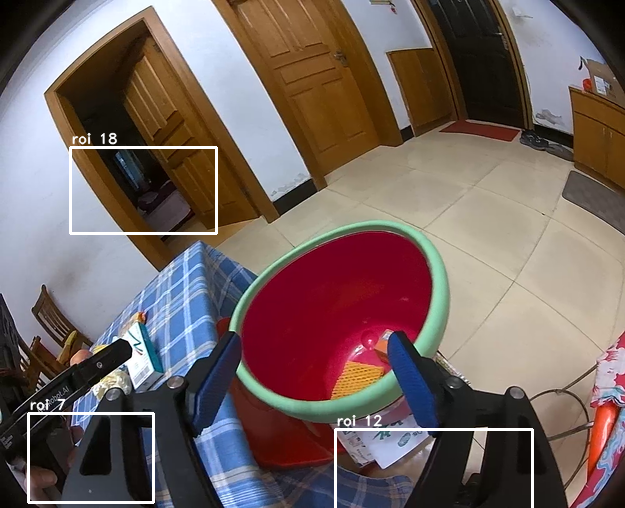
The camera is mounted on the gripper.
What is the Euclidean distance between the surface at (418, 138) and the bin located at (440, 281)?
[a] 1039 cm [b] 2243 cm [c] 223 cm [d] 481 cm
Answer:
[c] 223 cm
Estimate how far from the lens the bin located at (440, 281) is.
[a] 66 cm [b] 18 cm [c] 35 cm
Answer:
[b] 18 cm
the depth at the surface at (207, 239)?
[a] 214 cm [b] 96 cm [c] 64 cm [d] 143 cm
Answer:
[a] 214 cm
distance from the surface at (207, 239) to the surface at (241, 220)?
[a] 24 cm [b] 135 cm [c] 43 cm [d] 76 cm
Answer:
[c] 43 cm
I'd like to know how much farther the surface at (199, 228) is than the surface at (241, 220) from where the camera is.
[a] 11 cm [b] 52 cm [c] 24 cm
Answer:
[b] 52 cm
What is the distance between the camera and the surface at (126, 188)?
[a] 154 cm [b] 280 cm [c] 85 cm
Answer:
[b] 280 cm
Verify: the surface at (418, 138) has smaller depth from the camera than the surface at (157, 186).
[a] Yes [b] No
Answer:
[a] Yes
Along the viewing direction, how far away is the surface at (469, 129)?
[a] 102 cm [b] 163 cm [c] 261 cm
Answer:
[b] 163 cm
